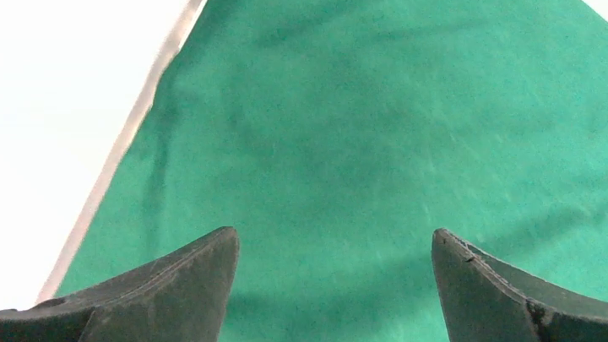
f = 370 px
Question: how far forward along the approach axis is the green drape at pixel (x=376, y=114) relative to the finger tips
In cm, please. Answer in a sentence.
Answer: The axial distance from the jaws to the green drape at pixel (x=376, y=114) is 9.2 cm.

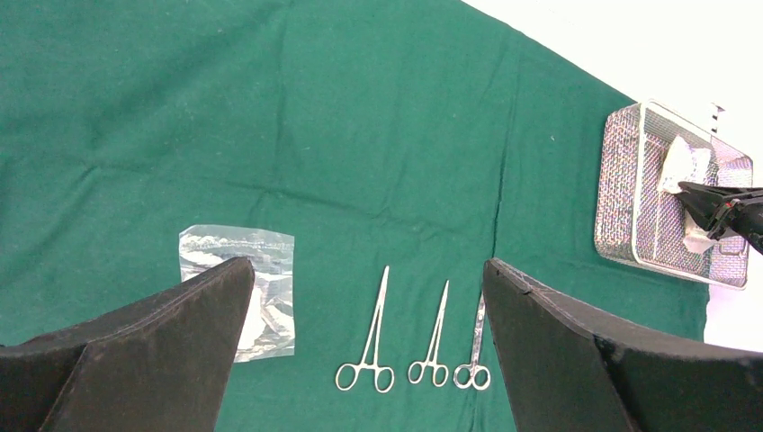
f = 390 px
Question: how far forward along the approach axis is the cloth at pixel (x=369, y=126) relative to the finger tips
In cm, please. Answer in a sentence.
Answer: The axial distance from the jaws to the cloth at pixel (x=369, y=126) is 28.0 cm.

